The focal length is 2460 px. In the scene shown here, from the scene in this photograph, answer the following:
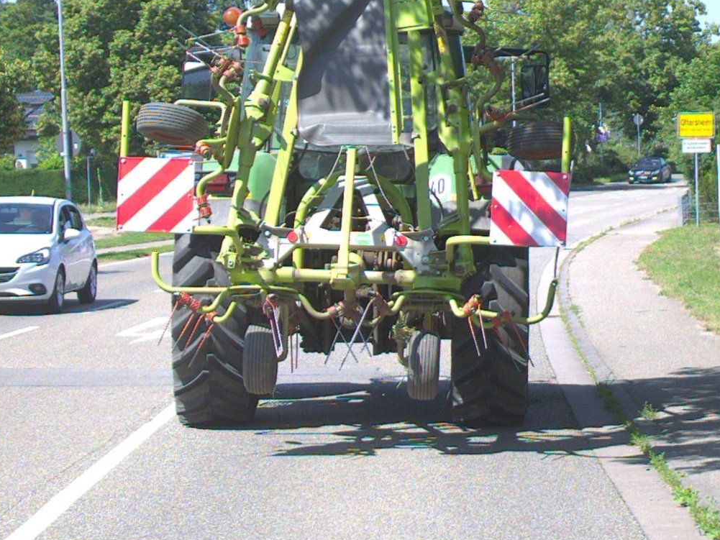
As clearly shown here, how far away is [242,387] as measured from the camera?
1540 cm

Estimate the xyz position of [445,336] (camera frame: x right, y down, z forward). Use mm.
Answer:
(492, 376, 14186)

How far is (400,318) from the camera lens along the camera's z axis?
15699 mm

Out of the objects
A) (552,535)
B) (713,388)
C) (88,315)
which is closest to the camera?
(552,535)

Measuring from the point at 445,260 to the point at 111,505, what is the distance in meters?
2.71

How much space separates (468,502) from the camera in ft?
40.5

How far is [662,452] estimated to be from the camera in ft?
47.9

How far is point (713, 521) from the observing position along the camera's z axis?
37.4ft

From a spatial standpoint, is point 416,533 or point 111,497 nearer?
point 416,533

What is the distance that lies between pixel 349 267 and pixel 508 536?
4.80 m

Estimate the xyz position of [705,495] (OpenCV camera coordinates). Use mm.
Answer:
(1731, 1124, 12317)

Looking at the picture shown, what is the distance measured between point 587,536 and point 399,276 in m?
4.73

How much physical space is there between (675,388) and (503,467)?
16.7ft

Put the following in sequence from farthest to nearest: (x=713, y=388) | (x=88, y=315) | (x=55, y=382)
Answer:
(x=88, y=315)
(x=55, y=382)
(x=713, y=388)

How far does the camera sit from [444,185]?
553 inches

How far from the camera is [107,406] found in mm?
17747

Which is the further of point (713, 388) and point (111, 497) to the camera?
point (713, 388)

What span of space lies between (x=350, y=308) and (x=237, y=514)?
4025 mm

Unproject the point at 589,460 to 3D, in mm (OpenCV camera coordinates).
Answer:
(1330, 1097, 14291)

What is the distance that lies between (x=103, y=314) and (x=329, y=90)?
17.5 metres

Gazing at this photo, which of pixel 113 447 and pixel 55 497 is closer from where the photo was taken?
pixel 55 497

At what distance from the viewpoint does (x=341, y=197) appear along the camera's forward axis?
15.8m

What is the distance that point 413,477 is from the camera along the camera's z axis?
13.4 m
